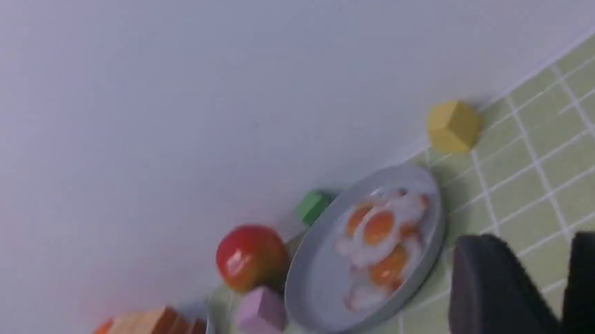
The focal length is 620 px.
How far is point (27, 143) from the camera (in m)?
0.687
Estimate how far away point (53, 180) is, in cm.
71.1
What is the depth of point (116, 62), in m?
0.618
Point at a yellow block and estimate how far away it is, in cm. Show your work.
Pixel: (455, 120)
Edges: (427, 126), (479, 126)
Apparent span = 479 − 427 = 52 px
True span ≈ 4.6 cm
Distance from the camera = focal length × true span ÷ apparent span = 620 × 4.6 ÷ 52 = 54.8 cm
